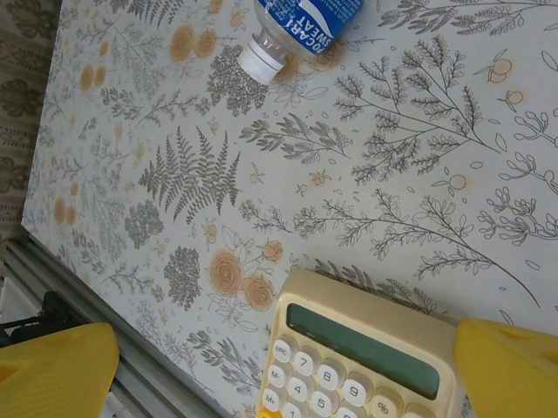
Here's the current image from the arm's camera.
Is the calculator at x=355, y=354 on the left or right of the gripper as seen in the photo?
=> right
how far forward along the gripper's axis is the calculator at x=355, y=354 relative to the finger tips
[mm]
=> 83 millimetres
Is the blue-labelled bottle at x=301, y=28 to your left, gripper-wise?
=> no
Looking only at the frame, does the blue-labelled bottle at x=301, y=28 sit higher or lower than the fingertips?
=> higher
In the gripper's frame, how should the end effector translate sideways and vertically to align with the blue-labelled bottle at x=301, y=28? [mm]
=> right by 13 millimetres and up by 85 millimetres
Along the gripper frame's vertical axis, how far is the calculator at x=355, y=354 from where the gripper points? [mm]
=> down by 101 millimetres
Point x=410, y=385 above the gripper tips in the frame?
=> no
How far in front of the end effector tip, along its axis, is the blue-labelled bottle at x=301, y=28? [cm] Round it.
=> 17 centimetres
